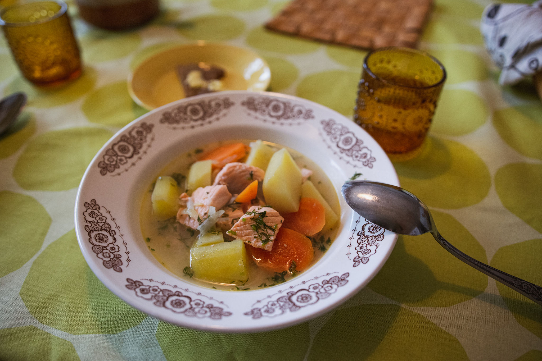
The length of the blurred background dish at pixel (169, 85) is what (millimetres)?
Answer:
146 millimeters.
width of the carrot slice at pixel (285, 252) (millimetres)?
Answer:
39 millimeters.
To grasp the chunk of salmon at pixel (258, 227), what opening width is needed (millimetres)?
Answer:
36 millimeters.
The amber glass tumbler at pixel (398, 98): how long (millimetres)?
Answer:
93 millimeters.
